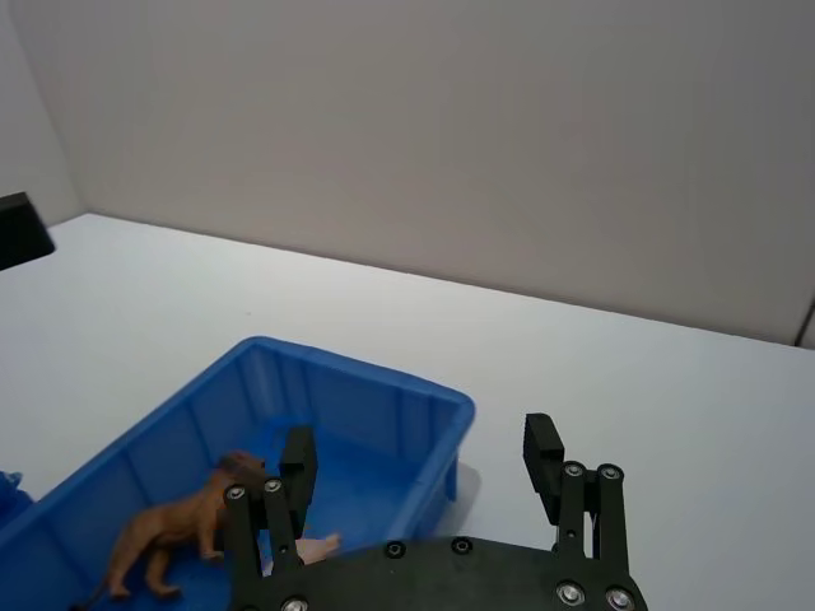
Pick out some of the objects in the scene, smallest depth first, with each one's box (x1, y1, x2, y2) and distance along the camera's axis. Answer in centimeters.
1. brown lion figurine: [69, 451, 266, 611]; 28.4 cm
2. blue plastic bin: [0, 337, 474, 611]; 34.6 cm

